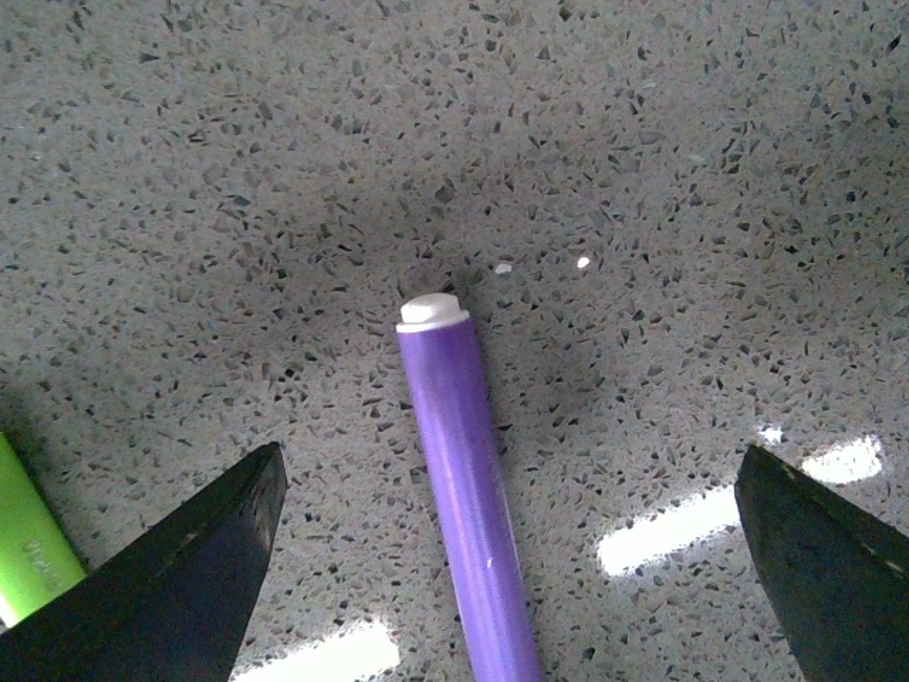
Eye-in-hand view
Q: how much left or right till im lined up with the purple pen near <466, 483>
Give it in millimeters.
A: 6 to the left
